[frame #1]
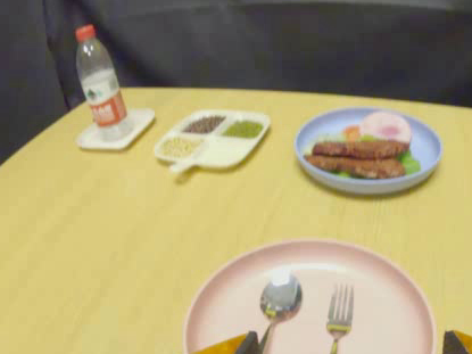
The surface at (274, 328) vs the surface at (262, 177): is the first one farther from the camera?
No
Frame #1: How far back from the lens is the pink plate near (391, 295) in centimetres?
28 cm
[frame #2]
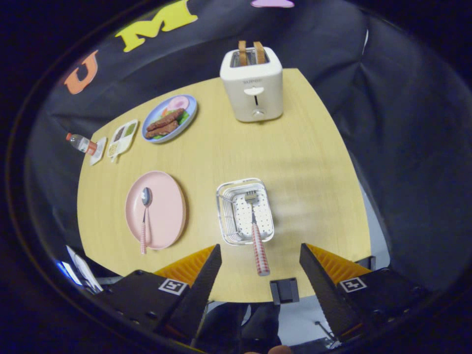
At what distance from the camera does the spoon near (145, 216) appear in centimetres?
36 cm
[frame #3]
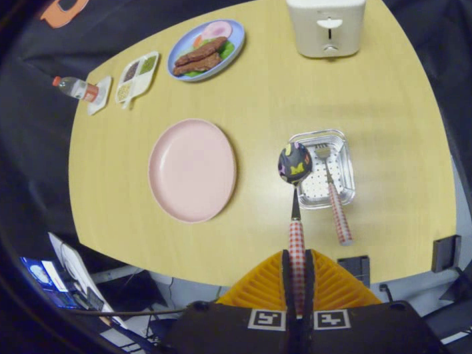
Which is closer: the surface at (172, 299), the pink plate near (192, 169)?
The pink plate near (192, 169)
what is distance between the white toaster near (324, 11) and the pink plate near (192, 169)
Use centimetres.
39 cm
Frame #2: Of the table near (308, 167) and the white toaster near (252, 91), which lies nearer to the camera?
The white toaster
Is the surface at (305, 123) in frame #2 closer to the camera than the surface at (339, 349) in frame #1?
No
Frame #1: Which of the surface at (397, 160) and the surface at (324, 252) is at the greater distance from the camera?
The surface at (397, 160)
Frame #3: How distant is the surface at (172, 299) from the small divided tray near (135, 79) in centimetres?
169 cm
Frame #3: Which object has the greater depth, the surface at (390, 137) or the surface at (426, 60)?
The surface at (426, 60)
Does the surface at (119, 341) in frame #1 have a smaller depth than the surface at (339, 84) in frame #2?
Yes
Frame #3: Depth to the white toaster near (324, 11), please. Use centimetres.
20 cm
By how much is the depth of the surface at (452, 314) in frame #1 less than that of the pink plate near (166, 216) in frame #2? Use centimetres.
9 cm
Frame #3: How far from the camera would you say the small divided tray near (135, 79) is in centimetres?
51 cm
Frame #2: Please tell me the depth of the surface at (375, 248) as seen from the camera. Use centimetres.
65 cm
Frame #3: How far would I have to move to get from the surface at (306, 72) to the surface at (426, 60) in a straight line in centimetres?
77 cm
